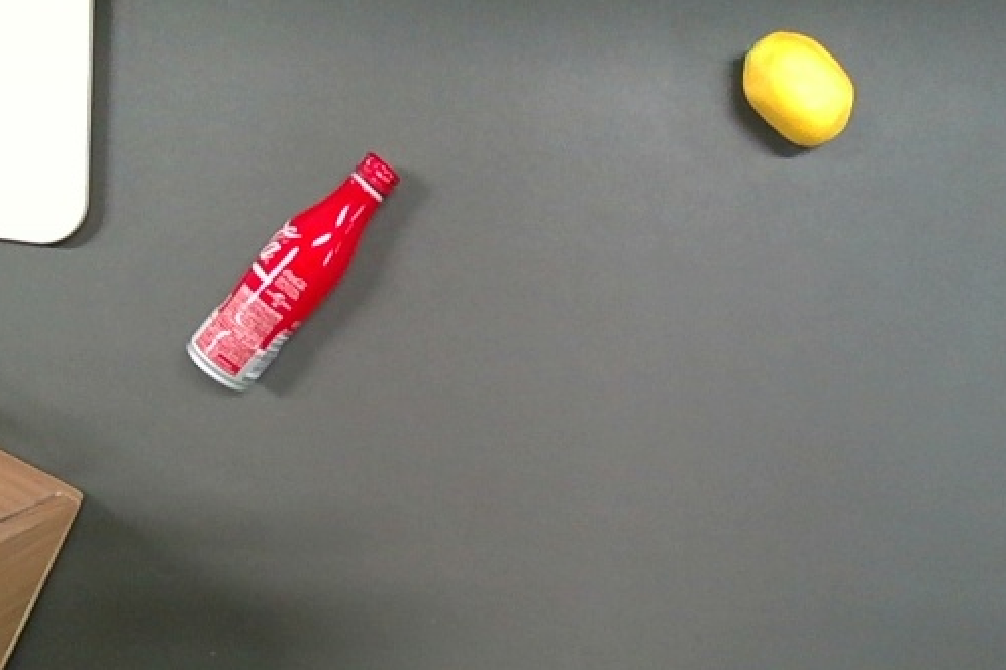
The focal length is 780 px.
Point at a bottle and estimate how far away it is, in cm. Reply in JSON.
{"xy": [297, 269], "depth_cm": 51.5}
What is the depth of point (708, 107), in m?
0.54
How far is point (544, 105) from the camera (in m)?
0.54
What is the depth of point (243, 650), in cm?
61.8
